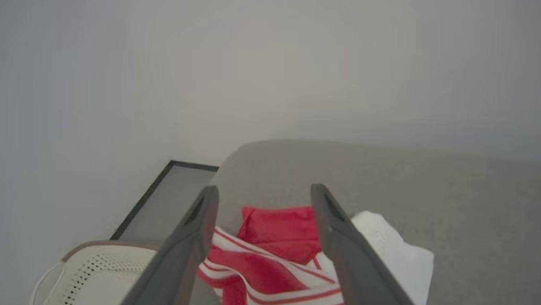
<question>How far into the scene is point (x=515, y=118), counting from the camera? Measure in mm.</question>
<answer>That's 408 mm.</answer>
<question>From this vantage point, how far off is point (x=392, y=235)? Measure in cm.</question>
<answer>About 23.5 cm.</answer>
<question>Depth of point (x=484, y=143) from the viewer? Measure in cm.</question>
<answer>I'd estimate 46.0 cm.</answer>
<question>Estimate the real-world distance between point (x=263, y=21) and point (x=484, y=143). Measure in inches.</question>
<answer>About 19.5 in.</answer>
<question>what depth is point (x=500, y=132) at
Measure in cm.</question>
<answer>Estimated at 43.3 cm.</answer>
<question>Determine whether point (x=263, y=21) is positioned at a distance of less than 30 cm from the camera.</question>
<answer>no</answer>
